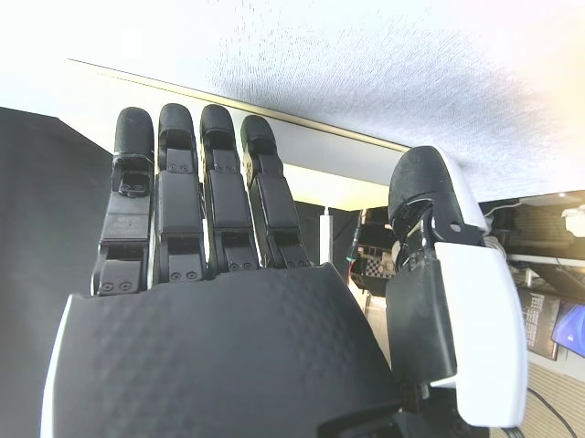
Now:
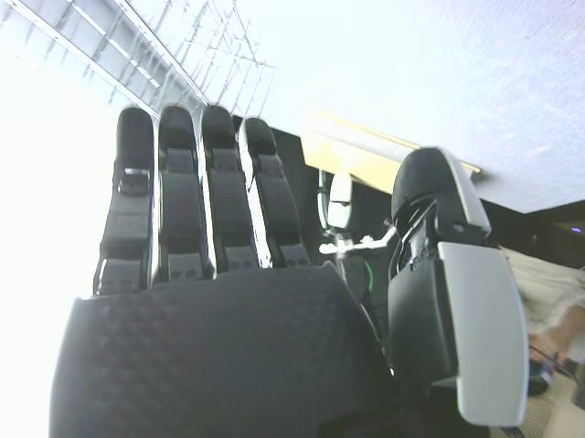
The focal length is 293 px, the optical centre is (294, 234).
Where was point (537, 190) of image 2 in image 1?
[533, 178]
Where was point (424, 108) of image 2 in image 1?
[382, 35]
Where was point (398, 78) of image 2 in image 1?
out of view
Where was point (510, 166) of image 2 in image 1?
[517, 152]
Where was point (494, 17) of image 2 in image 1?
out of view
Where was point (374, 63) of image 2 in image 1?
out of view
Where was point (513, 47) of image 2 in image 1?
out of view
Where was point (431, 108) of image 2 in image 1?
[404, 33]
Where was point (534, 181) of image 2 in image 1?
[542, 169]
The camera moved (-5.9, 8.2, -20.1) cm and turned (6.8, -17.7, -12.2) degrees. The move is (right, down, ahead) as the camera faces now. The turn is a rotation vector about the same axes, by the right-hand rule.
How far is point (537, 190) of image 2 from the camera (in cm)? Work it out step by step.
Match in image 1: (533, 178)
Lens distortion: too large to triangulate
Depth ≈ 35.3 cm
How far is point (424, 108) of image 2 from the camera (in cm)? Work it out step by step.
Match in image 1: (382, 35)
Lens distortion: too large to triangulate
Depth ≈ 29.1 cm
